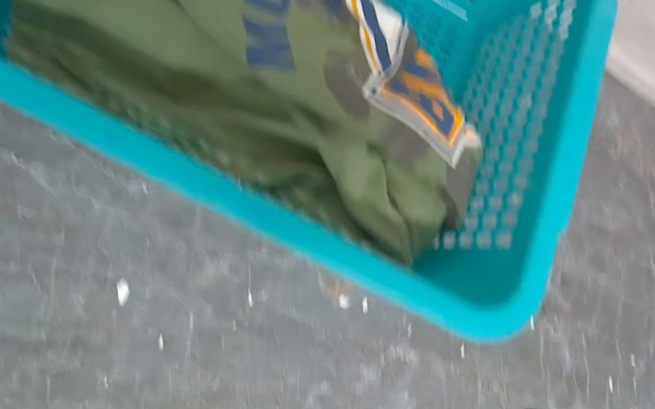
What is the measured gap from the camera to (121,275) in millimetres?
271

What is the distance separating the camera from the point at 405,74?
0.252 metres

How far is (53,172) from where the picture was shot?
0.892 feet

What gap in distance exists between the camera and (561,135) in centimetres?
23.8

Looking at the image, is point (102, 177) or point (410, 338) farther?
point (410, 338)

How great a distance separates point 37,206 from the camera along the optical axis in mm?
267

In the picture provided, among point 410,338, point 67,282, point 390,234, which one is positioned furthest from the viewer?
point 410,338

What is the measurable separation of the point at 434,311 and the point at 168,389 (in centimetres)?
15.7

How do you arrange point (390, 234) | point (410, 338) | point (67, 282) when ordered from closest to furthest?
1. point (390, 234)
2. point (67, 282)
3. point (410, 338)

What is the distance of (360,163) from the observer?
23.6 cm

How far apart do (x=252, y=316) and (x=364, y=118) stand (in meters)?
0.130

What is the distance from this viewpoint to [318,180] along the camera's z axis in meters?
0.241

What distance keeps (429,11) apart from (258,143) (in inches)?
7.56

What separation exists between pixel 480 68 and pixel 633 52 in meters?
0.186

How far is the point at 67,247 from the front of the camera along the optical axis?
0.266 m

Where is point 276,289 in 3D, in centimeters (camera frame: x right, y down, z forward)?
(-3.2, 4.8, 29.2)

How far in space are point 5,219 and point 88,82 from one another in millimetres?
87

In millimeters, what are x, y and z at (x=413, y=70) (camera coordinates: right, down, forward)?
(47, -69, 253)

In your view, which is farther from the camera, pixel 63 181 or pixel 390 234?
pixel 63 181

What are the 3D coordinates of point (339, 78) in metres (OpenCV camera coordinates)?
(0.006, -0.063, 0.246)

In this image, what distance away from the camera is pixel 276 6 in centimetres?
25.2

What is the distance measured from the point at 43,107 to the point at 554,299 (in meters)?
0.332

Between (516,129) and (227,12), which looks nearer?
(227,12)
